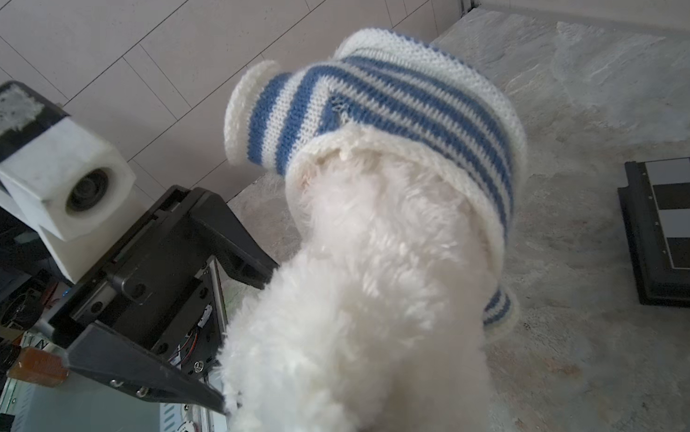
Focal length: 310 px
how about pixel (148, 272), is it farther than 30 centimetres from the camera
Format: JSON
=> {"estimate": false}
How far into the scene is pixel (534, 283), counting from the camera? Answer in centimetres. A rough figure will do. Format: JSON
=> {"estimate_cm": 35}
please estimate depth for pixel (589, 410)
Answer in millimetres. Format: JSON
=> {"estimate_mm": 272}
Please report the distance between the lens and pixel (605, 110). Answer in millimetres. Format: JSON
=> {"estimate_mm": 437}
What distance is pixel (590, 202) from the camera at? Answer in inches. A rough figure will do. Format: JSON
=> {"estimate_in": 15}
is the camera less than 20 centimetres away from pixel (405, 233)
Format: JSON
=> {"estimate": true}
